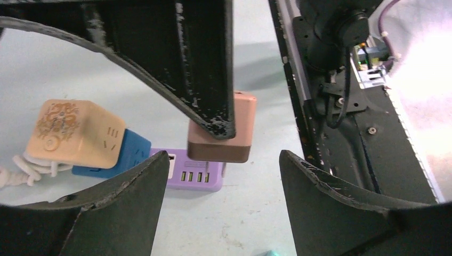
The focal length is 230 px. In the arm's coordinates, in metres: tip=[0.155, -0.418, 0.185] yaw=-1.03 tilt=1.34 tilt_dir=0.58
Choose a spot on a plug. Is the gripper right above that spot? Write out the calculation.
Plug: pixel (135, 148)
Spot straight below the gripper: (223, 155)
Gap right in the picture ≈ -0.125 m
Gap up in the picture ≈ 0.052 m
Picture right, in the arm's axes = (cos(yaw), sin(yaw)) = (cos(-1.03), sin(-1.03)) = (0.515, -0.857)
Picture up, in the arm's axes = (-sin(yaw), cos(yaw)) = (0.857, 0.515)
Move = gap right × picture right + gap up × picture up = -0.125 × (0.515, -0.857) + 0.052 × (0.857, 0.515) = (-0.020, 0.134) m
Target = tip + move = (0.155, -0.418) + (-0.020, 0.134) = (0.135, -0.284) m
Length of the move = √((-0.020)² + 0.134²) = 0.135 m
Lined up (within 0.02 m)? 0.135 ≥ 0.02, so no
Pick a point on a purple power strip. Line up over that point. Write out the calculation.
Purple power strip: pixel (195, 175)
Spot straight below the gripper: (223, 155)
Gap right in the picture ≈ -0.060 m
Gap up in the picture ≈ 0.026 m, ignoring height (the point only appears below the landing spot because of the viewpoint)
Picture right, in the arm's axes = (cos(yaw), sin(yaw)) = (cos(-1.03), sin(-1.03)) = (0.515, -0.857)
Picture up, in the arm's axes = (-sin(yaw), cos(yaw)) = (0.857, 0.515)
Move = gap right × picture right + gap up × picture up = -0.060 × (0.515, -0.857) + 0.026 × (0.857, 0.515) = (-0.009, 0.065) m
Target = tip + move = (0.155, -0.418) + (-0.009, 0.065) = (0.146, -0.353) m
Length of the move = √((-0.009)² + 0.065²) = 0.066 m
Lined up before moving (within 0.02 m)? 0.066 ≥ 0.02, so no
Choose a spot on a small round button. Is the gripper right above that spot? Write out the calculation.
Small round button: pixel (52, 141)
Spot straight below the gripper: (223, 155)
Gap right in the picture ≈ -0.154 m
Gap up in the picture ≈ 0.029 m
Picture right, in the arm's axes = (cos(yaw), sin(yaw)) = (cos(-1.03), sin(-1.03)) = (0.515, -0.857)
Picture up, in the arm's axes = (-sin(yaw), cos(yaw)) = (0.857, 0.515)
Move = gap right × picture right + gap up × picture up = -0.154 × (0.515, -0.857) + 0.029 × (0.857, 0.515) = (-0.054, 0.147) m
Target = tip + move = (0.155, -0.418) + (-0.054, 0.147) = (0.101, -0.271) m
Length of the move = √((-0.054)² + 0.147²) = 0.157 m
Lined up (within 0.02 m)? 0.157 ≥ 0.02, so no
